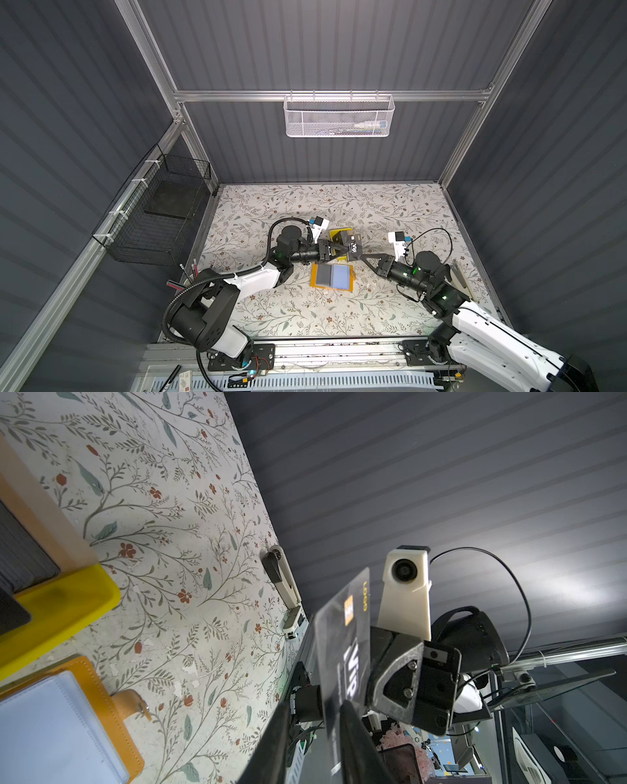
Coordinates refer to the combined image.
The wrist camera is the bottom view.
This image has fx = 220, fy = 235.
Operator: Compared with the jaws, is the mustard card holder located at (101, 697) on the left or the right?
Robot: left
